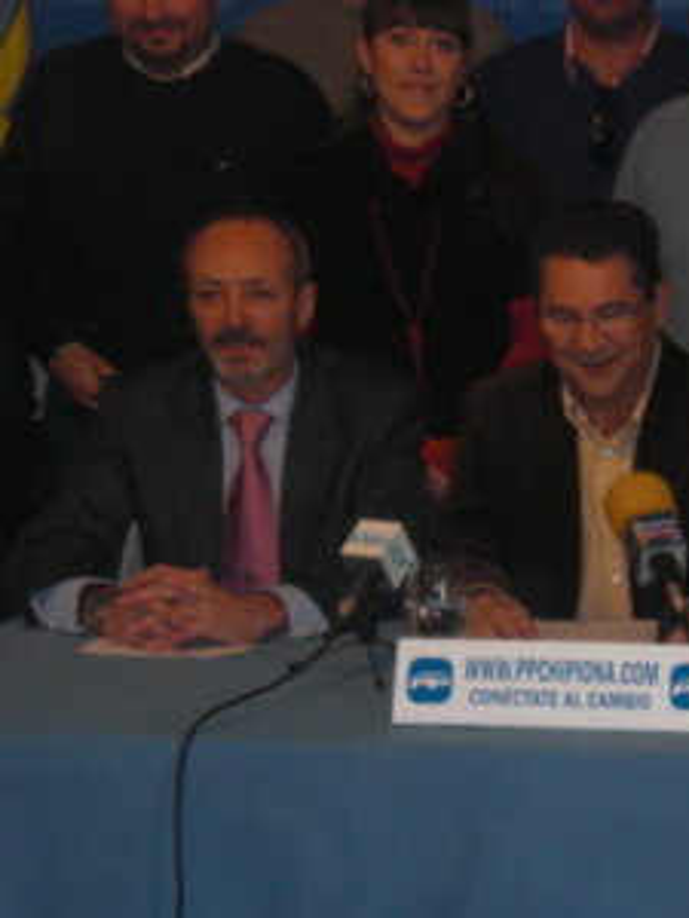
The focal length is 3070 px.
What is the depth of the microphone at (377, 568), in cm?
381.0
